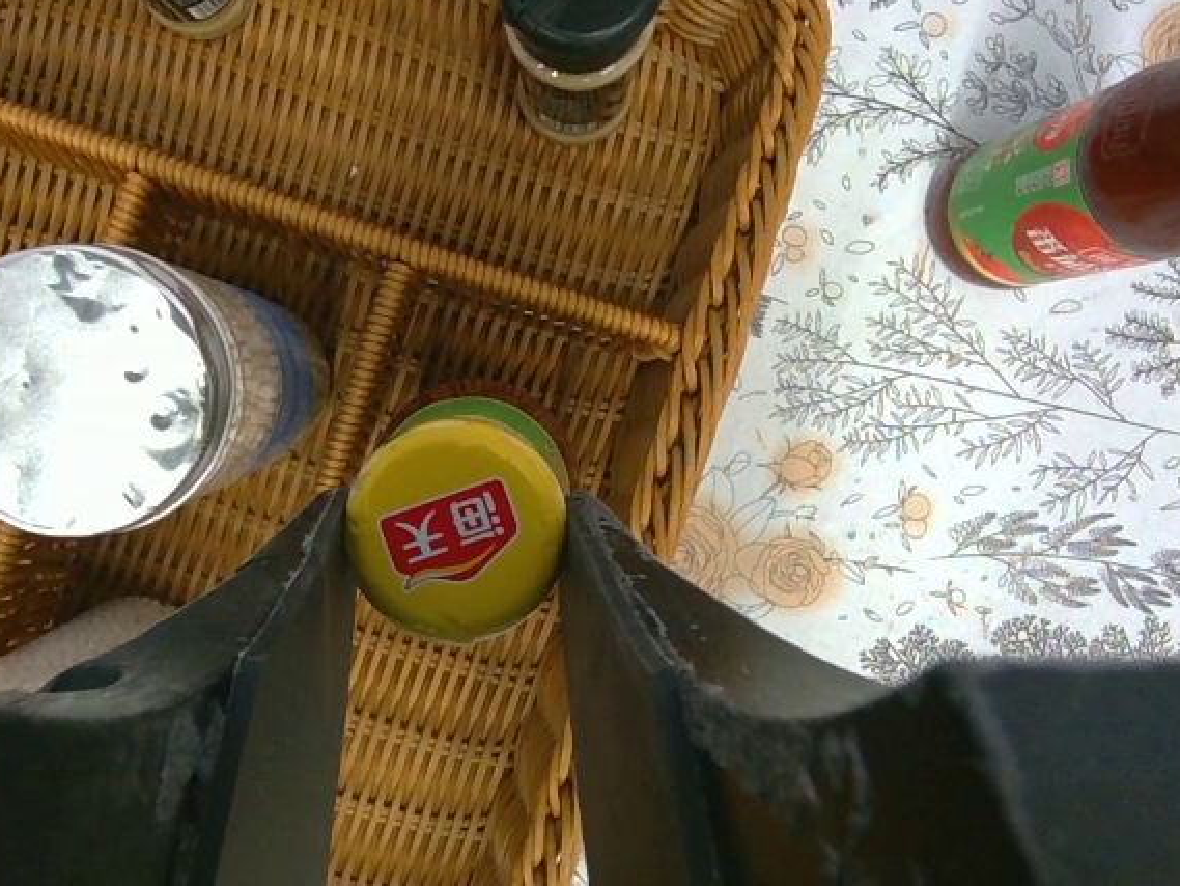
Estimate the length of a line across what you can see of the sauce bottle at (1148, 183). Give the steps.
Actual size ≈ 4.8 cm
Opposite edges: (1119, 83), (1170, 256)
Apparent size = √((1170 - 1119)² + (256 - 83)²) = 180 px
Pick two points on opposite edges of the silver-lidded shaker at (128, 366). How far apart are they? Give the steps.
Actual size ≈ 5.6 cm
Opposite edges: (67, 536), (165, 264)
Apparent size = √((165 - 67)² + (536 - 264)²) = 289 px
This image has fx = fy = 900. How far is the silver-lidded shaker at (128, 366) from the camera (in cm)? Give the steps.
Distance from the camera = focal length × actual size / apparent size = 900 × 5.6 / 289 = 17.4 cm
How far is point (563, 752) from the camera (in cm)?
26.9
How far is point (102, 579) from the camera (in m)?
0.32
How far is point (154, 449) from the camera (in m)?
0.17
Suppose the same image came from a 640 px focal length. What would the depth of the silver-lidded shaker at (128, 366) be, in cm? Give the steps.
Distance from the camera = focal length × actual size / apparent size = 640 × 5.6 / 289 = 12.4 cm
